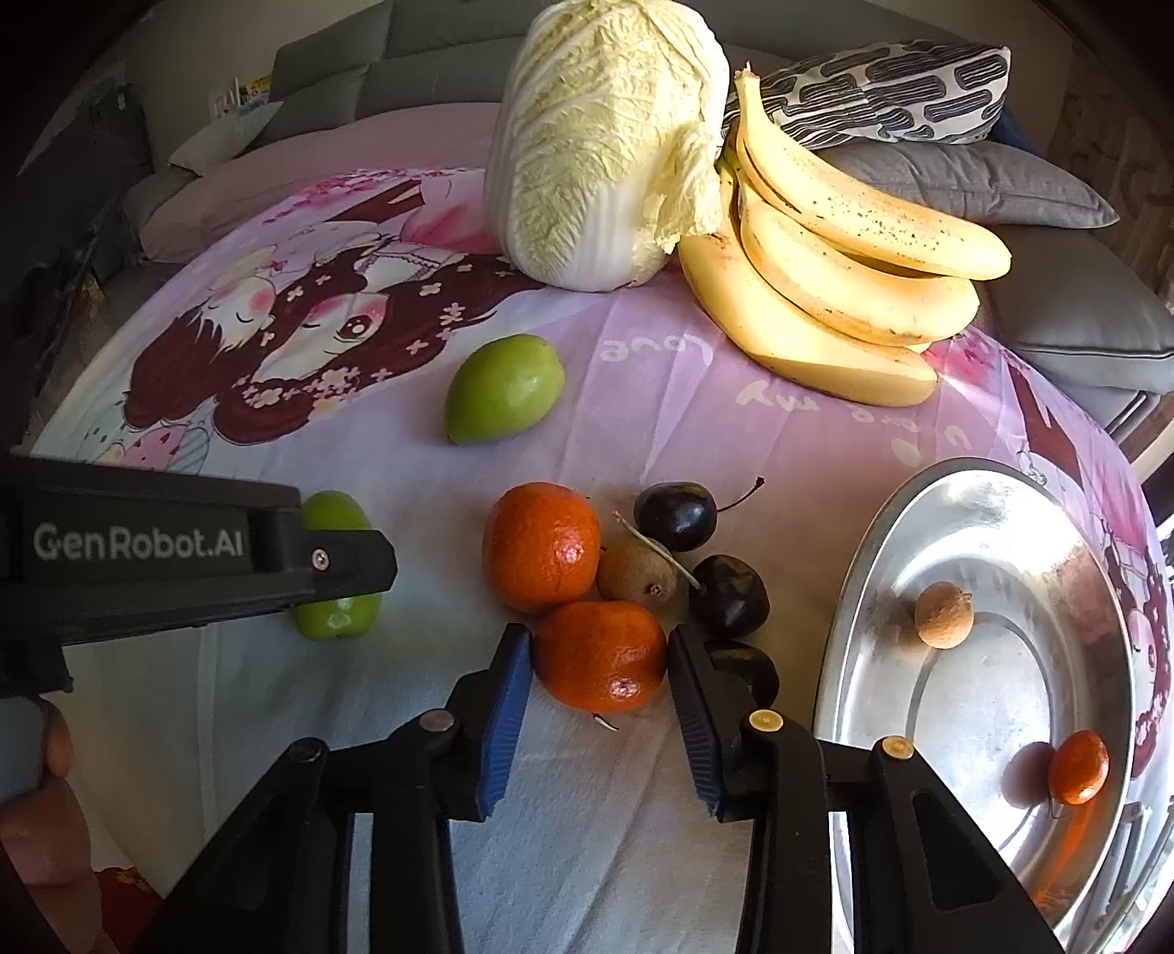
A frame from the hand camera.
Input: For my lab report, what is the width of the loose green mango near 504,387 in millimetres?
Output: 49
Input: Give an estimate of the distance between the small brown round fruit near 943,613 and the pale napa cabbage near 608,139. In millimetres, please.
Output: 223
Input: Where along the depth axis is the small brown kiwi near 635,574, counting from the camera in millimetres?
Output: 134
